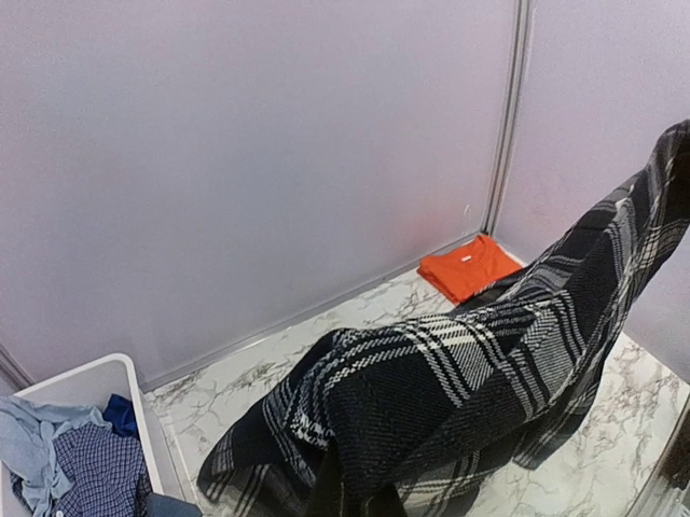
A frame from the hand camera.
Q: What depth does the camera see the surface at (501, 169) at?
A: 91.2cm
Q: What's the depth of the folded orange T-shirt seen at (469, 267) in this frame?
A: 84.8cm
Q: Could you work out the distance between the folded orange T-shirt seen at (469, 267) and the surface at (252, 116)?
A: 59.9cm
Q: The surface at (252, 116) closer than the surface at (375, 170)?
A: yes
Q: At what distance from the camera does the surface at (639, 380) appear?
A: 57.7cm
